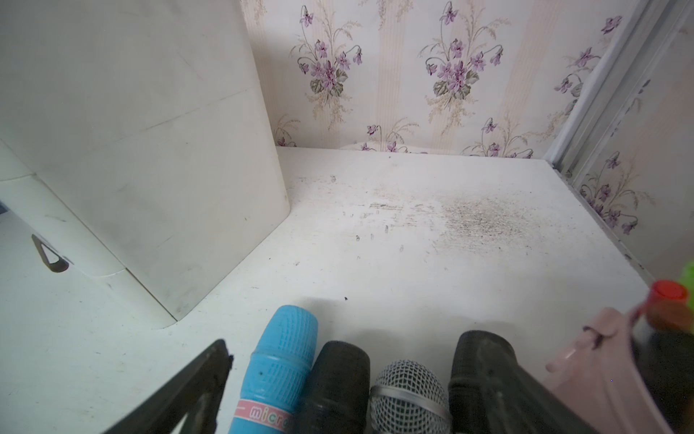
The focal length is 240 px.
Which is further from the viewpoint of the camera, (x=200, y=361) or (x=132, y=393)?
(x=132, y=393)

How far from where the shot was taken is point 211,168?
216 millimetres

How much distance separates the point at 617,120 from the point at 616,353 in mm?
456

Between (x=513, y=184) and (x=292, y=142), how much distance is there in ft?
1.334

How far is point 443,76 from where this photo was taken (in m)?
0.406

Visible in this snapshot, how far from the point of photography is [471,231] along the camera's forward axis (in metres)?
0.302

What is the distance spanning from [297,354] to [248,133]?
0.191 meters

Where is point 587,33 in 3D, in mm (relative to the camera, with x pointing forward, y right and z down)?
(352, 346, -247)

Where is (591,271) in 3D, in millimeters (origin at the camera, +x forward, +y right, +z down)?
(258, 258, 56)

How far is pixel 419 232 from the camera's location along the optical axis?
0.304m

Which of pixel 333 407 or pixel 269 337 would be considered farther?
pixel 269 337

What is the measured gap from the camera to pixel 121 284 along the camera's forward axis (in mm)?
184

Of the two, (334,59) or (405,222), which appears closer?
(405,222)

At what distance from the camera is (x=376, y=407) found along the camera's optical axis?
151 mm

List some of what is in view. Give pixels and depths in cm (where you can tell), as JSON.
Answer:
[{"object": "mesh-headed microphone", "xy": [409, 391]}, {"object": "pink pen cup", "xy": [608, 361], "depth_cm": 10.3}, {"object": "blue microphone", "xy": [279, 361], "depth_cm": 16.5}, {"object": "black microphone", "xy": [338, 375], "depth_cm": 16.0}]

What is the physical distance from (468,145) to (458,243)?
9.94 inches

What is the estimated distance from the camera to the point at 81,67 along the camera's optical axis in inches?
5.25

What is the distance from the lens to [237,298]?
9.70 inches
